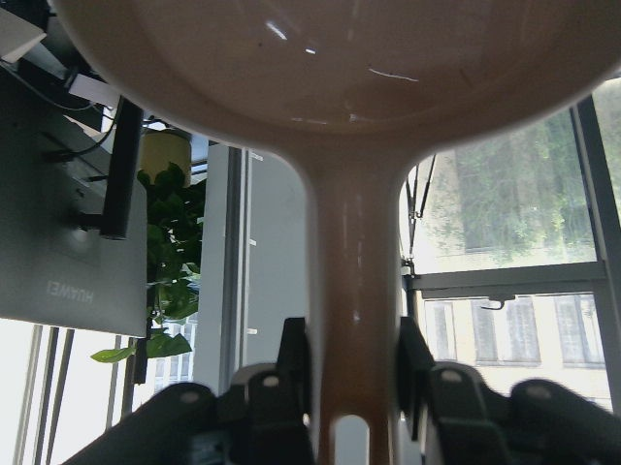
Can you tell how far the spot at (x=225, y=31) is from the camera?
Roughly 19 centimeters from the viewpoint.
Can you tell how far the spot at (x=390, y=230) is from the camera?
Roughly 15 centimeters from the viewpoint.
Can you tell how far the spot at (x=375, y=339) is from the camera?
Roughly 14 centimeters from the viewpoint.
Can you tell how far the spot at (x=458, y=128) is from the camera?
Roughly 17 centimeters from the viewpoint.
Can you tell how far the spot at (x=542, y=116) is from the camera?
Roughly 16 centimeters from the viewpoint.
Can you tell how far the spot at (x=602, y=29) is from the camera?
Roughly 16 centimeters from the viewpoint.
